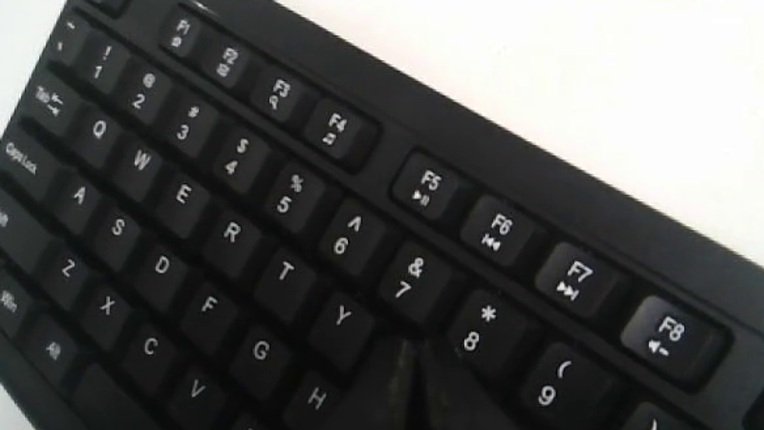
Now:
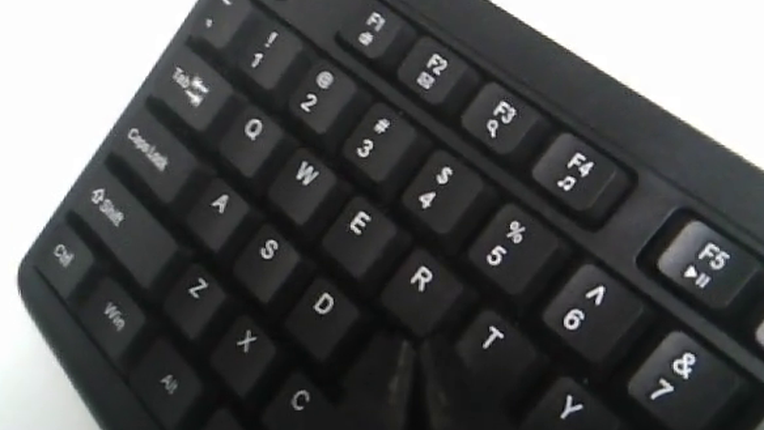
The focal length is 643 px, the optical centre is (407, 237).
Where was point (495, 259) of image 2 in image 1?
[282, 207]
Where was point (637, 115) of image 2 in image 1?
[378, 77]
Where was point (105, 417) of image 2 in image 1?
[12, 389]
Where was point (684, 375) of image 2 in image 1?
[417, 275]
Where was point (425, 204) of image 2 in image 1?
[230, 171]
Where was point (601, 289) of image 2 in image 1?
[358, 218]
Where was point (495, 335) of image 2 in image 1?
[287, 268]
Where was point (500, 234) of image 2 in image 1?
[285, 186]
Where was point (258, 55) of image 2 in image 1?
[98, 67]
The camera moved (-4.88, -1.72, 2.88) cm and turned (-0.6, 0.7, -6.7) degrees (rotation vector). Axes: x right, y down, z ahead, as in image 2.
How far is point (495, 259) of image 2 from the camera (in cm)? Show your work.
Same point in image 1: (282, 207)
Lens distortion: small
Corrected for the turn = (282, 207) rotated by (0.6, -0.7, 6.7) degrees = (279, 185)
Parallax in x = 279 - 495 = -216 px
Pixels from centre = 279 - 407 = -128 px
Depth = (focal length * move right - pixels from centre * move ahead) / parallax = (643 * (-4.88) - (-128) * 2.88) / (-216) = (-3137.84 - (-368.64)) / (-216) = -2769.2 / (-216) = 12.8 cm
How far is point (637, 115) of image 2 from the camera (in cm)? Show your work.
Same point in image 1: (378, 77)
Lens distortion: small
Corrected for the turn = (378, 77) rotated by (0.6, -0.7, 6.7) degrees = (389, 67)
Parallax in x = 389 - 637 = -248 px
Pixels from centre = 389 - 407 = -18 px
Depth = (focal length * move right - pixels from centre * move ahead) / parallax = (643 * (-4.88) - (-18) * 2.88) / (-248) = (-3137.84 - (-51.84)) / (-248) = -3086 / (-248) = 12.4 cm
